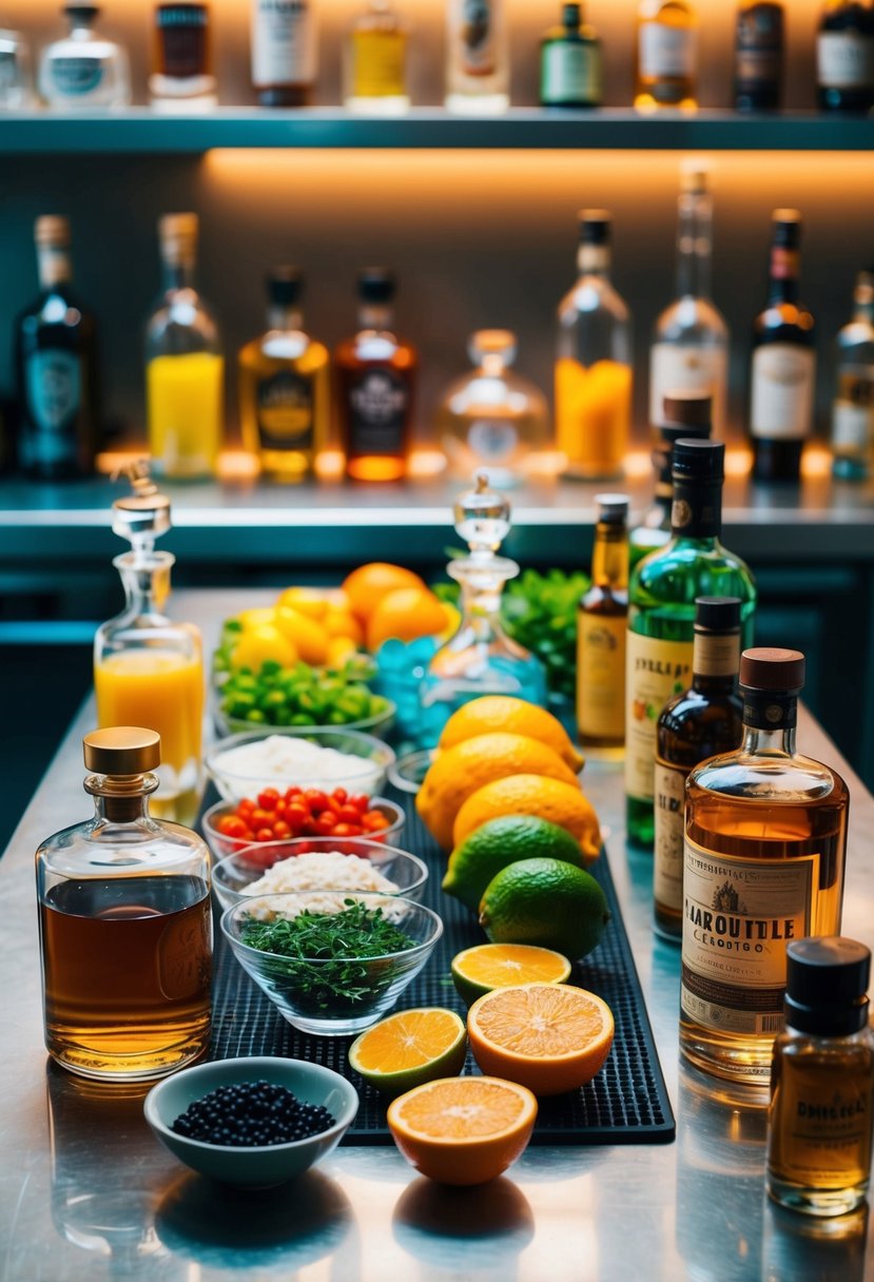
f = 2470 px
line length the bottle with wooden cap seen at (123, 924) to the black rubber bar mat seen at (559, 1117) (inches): 9.7
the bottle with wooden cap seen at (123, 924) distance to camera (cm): 127.7
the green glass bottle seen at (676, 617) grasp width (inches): 3.0
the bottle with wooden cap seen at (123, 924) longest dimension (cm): 18.6
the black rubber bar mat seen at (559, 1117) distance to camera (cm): 126.4
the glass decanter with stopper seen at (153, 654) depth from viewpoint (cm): 164.2
